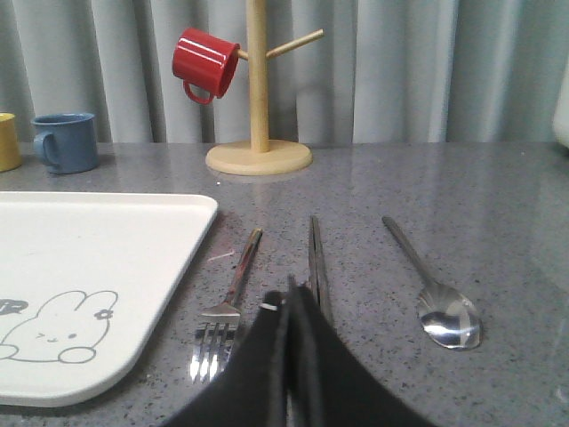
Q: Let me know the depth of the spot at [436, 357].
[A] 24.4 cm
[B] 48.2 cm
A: A
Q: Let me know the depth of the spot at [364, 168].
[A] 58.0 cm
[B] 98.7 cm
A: A
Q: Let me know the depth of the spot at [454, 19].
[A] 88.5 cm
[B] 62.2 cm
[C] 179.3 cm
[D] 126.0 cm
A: B
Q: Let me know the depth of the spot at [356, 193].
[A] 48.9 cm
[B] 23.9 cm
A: A
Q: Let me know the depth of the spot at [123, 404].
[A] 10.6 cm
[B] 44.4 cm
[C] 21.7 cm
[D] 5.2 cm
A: C
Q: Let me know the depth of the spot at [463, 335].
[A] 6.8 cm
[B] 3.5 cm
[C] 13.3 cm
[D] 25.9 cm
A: D
